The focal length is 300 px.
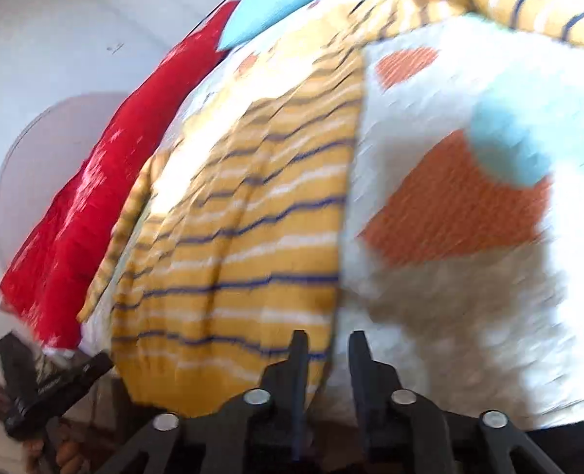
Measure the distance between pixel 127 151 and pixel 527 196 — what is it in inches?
33.25

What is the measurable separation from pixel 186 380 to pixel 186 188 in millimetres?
241

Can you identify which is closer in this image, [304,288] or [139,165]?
[304,288]

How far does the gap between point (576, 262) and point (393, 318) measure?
0.084m

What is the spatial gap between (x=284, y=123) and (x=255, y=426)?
226mm

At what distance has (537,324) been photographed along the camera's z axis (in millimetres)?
79

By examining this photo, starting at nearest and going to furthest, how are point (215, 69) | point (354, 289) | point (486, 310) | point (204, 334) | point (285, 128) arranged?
point (486, 310)
point (354, 289)
point (204, 334)
point (285, 128)
point (215, 69)

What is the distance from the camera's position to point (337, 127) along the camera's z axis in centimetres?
19.2

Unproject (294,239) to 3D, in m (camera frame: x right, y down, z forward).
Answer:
(0.001, 0.001, 0.173)

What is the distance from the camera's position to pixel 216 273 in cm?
21.0

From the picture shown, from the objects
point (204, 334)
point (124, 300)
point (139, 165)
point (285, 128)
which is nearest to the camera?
point (204, 334)

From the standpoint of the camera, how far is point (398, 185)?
146mm

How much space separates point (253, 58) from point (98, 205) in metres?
0.512

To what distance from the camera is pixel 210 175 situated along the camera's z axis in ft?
1.010

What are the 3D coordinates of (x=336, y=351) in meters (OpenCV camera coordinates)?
(0.021, 0.057, 0.141)

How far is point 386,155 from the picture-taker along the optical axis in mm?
160

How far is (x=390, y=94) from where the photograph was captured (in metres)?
0.183

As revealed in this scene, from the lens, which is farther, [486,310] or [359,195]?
[359,195]

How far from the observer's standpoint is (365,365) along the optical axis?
8.9 centimetres

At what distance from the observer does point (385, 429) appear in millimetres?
62

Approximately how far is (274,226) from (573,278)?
16.2 centimetres

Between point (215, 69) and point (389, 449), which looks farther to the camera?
point (215, 69)

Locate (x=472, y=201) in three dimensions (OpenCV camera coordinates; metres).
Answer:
(0.079, -0.017, 0.114)
